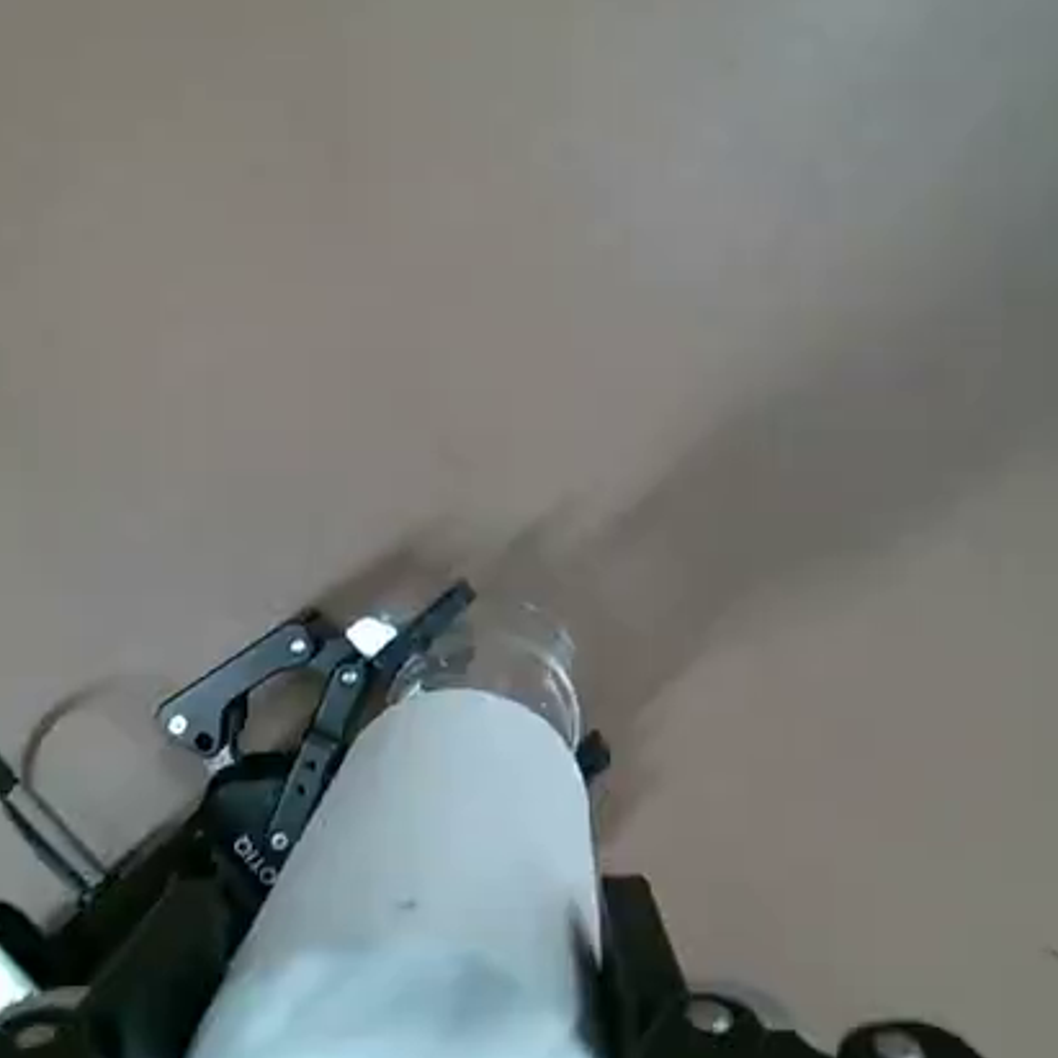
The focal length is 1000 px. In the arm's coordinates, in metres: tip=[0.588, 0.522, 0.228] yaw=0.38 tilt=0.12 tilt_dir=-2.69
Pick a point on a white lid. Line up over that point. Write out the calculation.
White lid: pixel (415, 938)
Where the gripper would land: (414, 906)
Offset right in the image ≈ 0.006 m
Offset up in the image ≈ 0.014 m, ignoring height (the point only appears below the landing spot because of the viewpoint)
Image right, in the arm's axes = (cos(yaw), sin(yaw)) = (cos(0.38), sin(0.38)) = (0.929, 0.371)
Image up, in the arm's axes = (-sin(yaw), cos(yaw)) = (-0.371, 0.929)
Move = offset right × image right + offset up × image up = 0.006 × (0.929, 0.371) + 0.014 × (-0.371, 0.929) = (0.000, 0.015) m
New position = tip + move = (0.588, 0.522) + (0.000, 0.015) = (0.588, 0.537) m
Distance to move = √(0.000² + 0.015²) = 0.015 m
Lined up before moving (within 0.02 m)? 0.015 < 0.02, so yes
